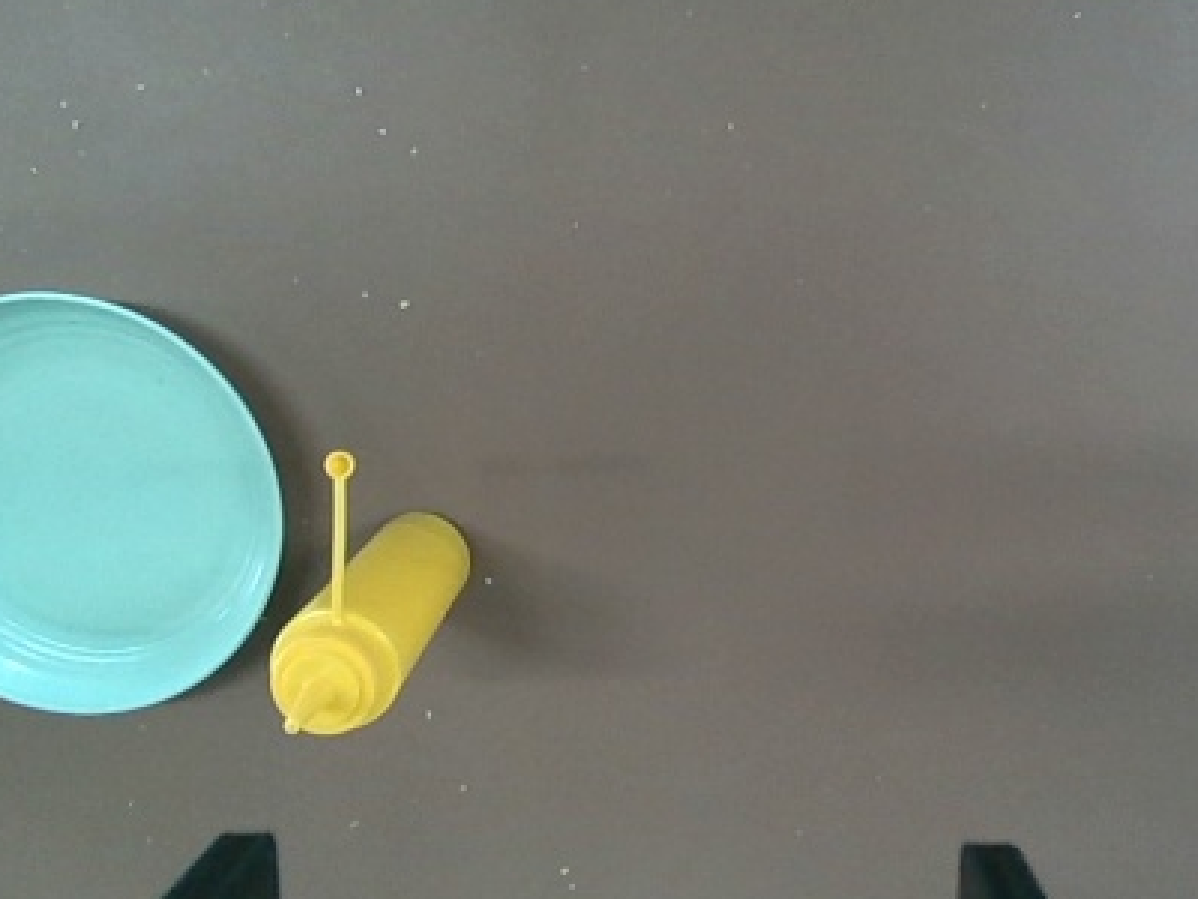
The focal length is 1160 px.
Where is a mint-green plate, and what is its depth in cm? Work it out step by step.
Location: (61, 486)
Edge pixels: (62, 295), (62, 711)
Size in the image = 711 - 295 = 416 px
Actual size ~ 19.7 cm
Depth = focal length * actual size / size in the image = 1160 * 19.7 / 416 = 54.9 cm
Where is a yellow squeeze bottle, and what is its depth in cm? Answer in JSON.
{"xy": [348, 651], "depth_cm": 41.0}
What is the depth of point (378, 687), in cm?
41.6
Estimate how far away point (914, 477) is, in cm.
54.8
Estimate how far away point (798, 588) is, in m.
0.557
